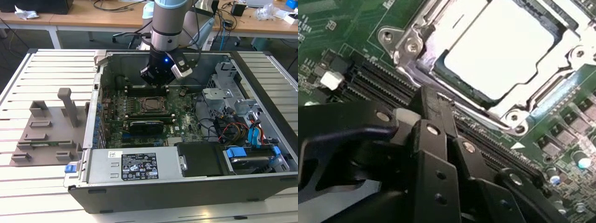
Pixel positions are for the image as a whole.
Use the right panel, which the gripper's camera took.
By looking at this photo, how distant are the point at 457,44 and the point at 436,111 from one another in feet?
0.14

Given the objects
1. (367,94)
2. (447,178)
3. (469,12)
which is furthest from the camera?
(367,94)

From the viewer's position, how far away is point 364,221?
72mm

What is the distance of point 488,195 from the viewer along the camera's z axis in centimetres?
9.6

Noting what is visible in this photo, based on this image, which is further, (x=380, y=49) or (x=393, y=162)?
(x=380, y=49)

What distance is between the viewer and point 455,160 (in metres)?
0.12

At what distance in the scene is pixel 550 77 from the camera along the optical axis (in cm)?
18.4

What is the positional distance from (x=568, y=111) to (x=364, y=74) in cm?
12.0

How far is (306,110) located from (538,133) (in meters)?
0.15

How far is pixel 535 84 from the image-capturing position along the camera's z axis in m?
0.18

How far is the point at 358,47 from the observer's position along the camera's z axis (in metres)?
0.17

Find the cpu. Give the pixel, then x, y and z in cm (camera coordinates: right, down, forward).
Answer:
[502,45], at (2.7, -3.3, 16.9)

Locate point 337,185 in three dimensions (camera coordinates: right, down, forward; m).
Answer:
(-0.035, 0.023, 0.100)

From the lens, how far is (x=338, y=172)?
102 millimetres

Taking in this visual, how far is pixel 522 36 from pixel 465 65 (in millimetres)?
30

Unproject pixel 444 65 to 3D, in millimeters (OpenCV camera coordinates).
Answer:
(-2, -24, 174)

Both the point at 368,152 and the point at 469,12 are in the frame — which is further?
the point at 469,12

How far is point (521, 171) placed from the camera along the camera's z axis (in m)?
0.22
